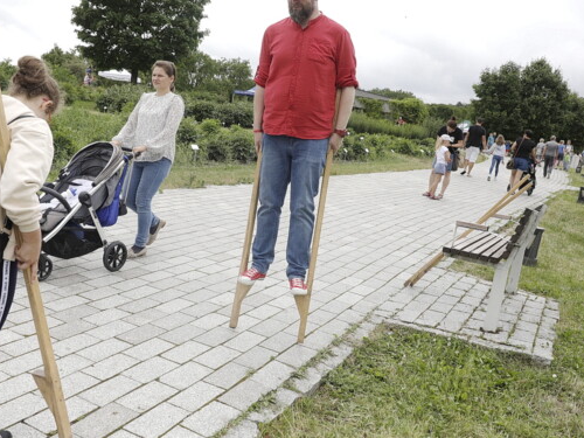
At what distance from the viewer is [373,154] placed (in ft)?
82.0

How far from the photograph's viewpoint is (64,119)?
13.8 meters

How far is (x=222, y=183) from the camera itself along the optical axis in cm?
1167

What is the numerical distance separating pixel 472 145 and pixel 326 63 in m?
16.4

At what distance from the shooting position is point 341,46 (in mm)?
3876

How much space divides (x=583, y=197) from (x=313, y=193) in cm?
1532

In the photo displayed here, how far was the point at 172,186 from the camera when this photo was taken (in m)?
10.4

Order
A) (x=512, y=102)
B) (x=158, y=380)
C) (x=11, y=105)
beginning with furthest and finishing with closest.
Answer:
(x=512, y=102) > (x=158, y=380) > (x=11, y=105)

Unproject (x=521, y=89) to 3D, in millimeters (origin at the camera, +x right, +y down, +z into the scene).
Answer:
(21405, -12179, 58337)

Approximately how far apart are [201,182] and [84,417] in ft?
27.8

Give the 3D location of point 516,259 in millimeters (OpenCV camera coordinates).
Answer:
(2105, 385, 5851)

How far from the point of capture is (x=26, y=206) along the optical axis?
2.07 m

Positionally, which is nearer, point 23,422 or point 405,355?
point 23,422

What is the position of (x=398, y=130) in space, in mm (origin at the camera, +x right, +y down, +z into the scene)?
(6628, -5561, 38161)

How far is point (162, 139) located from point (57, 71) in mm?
25047

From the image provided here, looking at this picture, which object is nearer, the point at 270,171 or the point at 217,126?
the point at 270,171

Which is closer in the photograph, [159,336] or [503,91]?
[159,336]

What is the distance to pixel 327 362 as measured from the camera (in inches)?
153

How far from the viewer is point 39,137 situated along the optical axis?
214 cm

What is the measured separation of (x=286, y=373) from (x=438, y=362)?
43.5 inches

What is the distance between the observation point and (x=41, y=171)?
2131 millimetres

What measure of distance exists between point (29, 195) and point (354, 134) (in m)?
22.9

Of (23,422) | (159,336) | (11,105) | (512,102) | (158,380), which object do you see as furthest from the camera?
(512,102)
